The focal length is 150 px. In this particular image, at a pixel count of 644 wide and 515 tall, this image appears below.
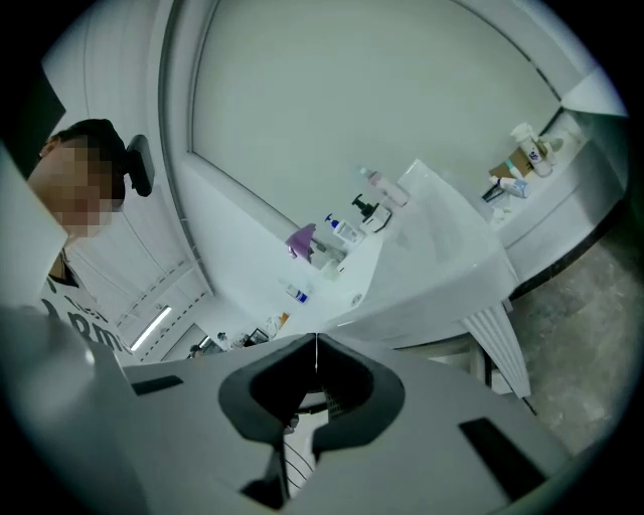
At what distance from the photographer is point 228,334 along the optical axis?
3.427 metres

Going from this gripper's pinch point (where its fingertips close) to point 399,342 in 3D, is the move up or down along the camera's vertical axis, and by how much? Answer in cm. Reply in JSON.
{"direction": "down", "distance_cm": 8.4}

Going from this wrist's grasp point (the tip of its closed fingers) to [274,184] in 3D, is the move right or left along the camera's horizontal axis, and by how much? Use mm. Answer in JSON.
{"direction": "left", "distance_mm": 284}

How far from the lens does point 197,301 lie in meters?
3.494

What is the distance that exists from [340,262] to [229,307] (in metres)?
4.123

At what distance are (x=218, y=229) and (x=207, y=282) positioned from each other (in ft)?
8.868

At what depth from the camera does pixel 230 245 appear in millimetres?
1405

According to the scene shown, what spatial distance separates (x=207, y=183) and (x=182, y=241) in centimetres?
149.5

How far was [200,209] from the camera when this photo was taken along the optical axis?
127.9cm

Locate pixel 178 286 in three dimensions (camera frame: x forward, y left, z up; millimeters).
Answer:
(2513, 2951, -527)

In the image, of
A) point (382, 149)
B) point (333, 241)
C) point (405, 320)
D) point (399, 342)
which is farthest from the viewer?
point (333, 241)

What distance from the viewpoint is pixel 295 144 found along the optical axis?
0.686 meters

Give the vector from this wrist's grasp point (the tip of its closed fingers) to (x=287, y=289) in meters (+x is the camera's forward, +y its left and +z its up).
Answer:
(0.808, 0.186, -0.120)

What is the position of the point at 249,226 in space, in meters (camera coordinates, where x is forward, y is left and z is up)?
(1.037, 0.507, 0.251)

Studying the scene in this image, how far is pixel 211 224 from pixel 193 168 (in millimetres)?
571

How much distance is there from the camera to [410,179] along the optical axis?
1.352 feet

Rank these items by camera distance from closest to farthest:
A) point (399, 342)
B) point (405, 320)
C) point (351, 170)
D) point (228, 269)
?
1. point (405, 320)
2. point (399, 342)
3. point (351, 170)
4. point (228, 269)

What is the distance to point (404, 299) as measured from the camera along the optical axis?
12.4 centimetres

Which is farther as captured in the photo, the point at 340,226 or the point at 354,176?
the point at 354,176

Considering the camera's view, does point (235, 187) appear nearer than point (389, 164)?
No

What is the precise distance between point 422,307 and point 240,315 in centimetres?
444.4

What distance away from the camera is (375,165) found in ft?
1.953

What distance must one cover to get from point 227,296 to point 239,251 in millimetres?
2514

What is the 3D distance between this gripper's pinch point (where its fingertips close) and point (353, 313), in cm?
10.5

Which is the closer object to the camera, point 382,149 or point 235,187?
point 382,149

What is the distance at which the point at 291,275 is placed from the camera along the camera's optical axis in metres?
1.162

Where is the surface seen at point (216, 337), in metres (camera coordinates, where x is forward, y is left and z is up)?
(3.285, 2.651, -1.990)
